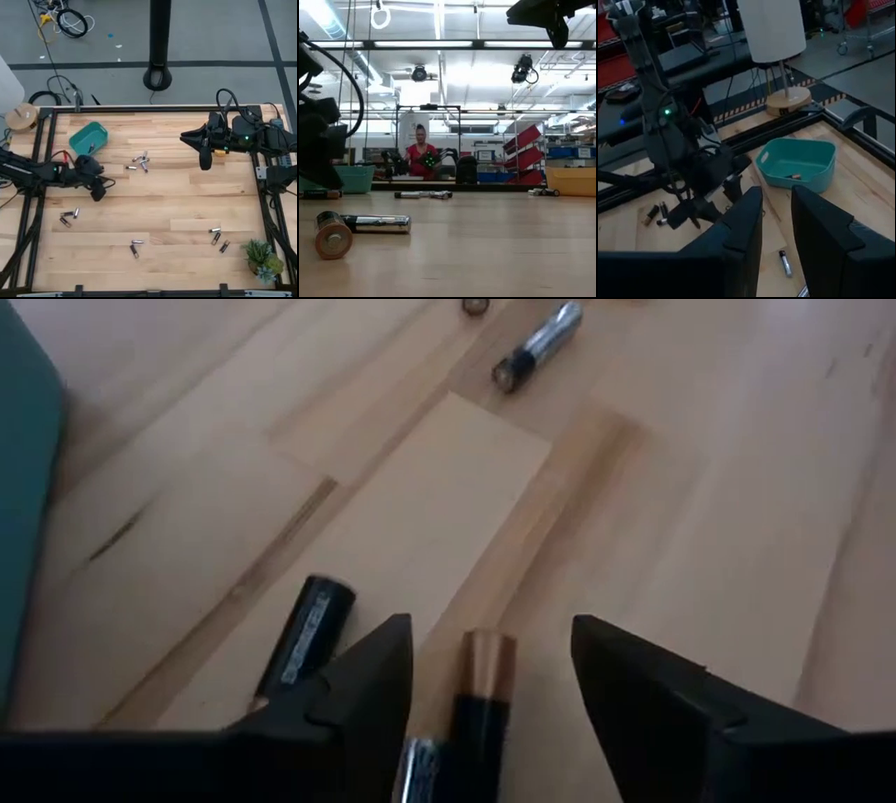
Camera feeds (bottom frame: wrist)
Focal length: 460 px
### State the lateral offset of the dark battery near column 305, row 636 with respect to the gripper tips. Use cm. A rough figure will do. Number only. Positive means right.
-5

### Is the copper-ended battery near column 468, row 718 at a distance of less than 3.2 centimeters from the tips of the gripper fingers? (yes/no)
Yes

